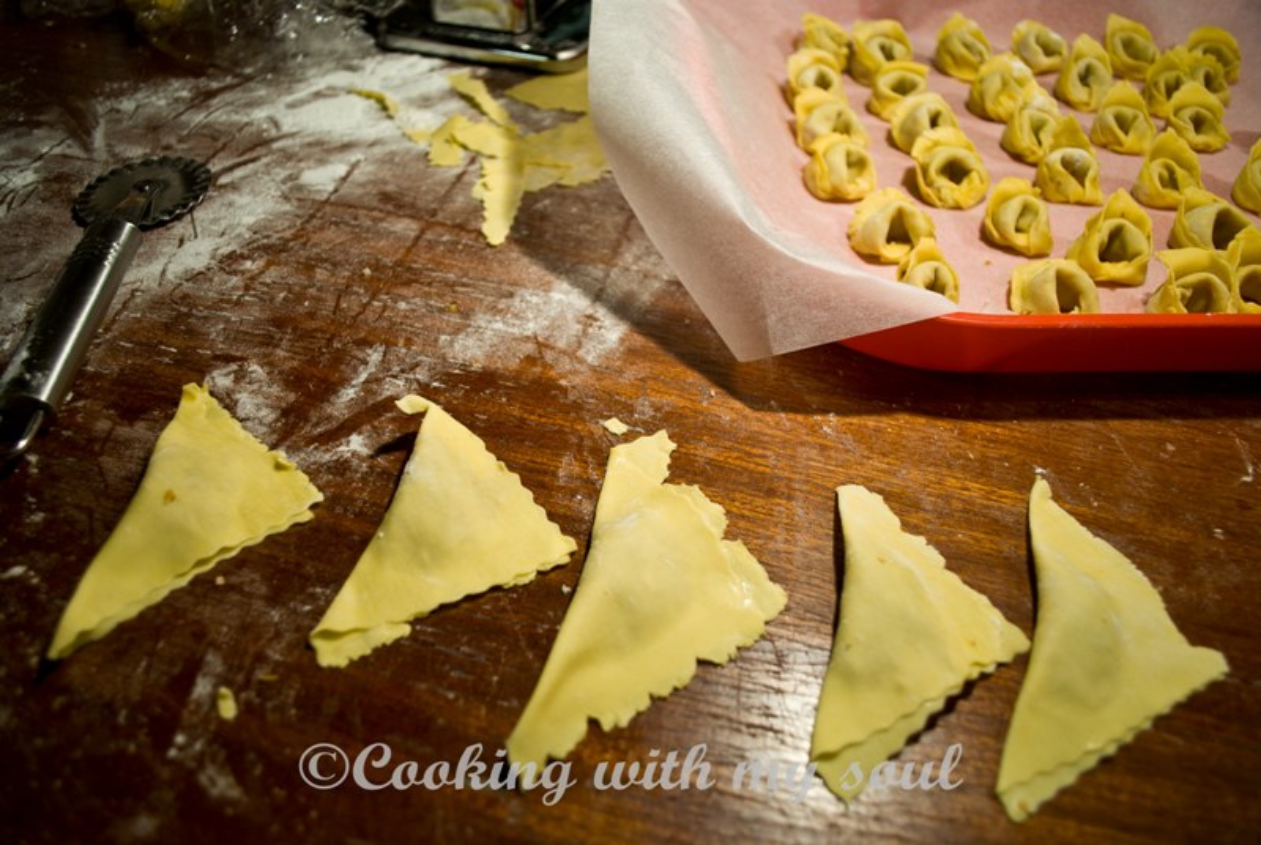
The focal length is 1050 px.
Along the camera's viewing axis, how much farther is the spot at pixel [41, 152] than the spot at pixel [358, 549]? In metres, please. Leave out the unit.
0.107
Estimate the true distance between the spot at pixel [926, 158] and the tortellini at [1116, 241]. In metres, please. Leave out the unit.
0.068
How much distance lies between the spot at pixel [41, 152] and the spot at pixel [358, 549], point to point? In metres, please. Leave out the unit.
0.213
